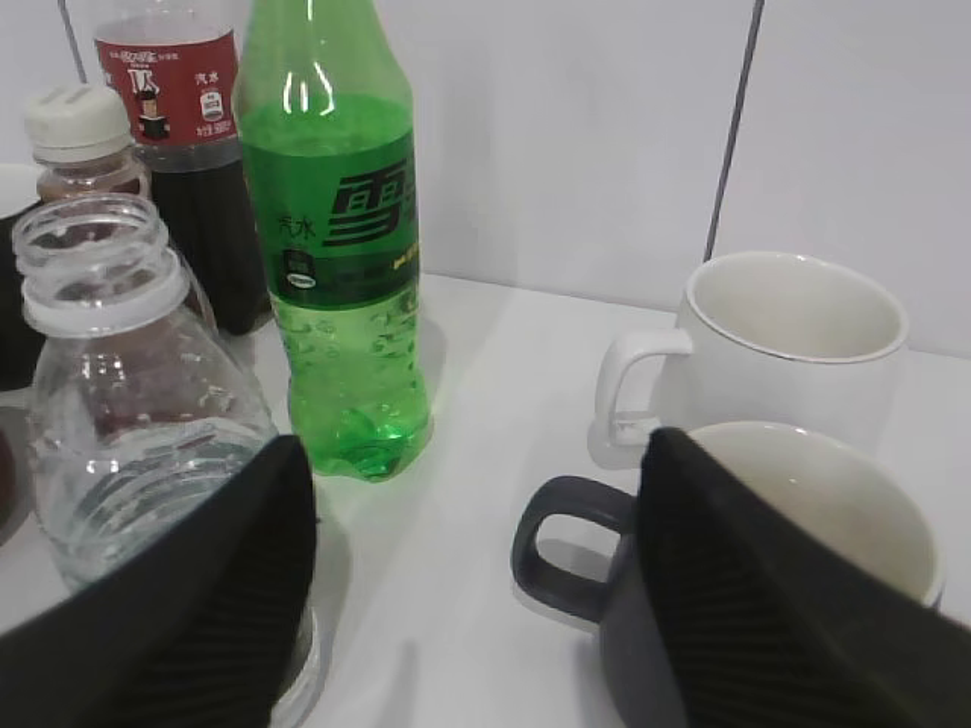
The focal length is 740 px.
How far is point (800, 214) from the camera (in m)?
0.394
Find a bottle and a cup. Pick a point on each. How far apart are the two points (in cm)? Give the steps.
Bottle: at (322, 105), depth ~ 23.4 cm
Cup: at (783, 337), depth ~ 32.6 cm
Offset across the image ~ 19.5 cm
Depth offset = 32.6 - 23.4 = 9.2 cm
Straight-line distance = sqrt(offset across the image**2 + depth offset**2) = sqrt(19.5**2 + 9.2**2) = 21.6 cm
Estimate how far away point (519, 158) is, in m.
0.418
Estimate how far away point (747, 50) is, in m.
0.356
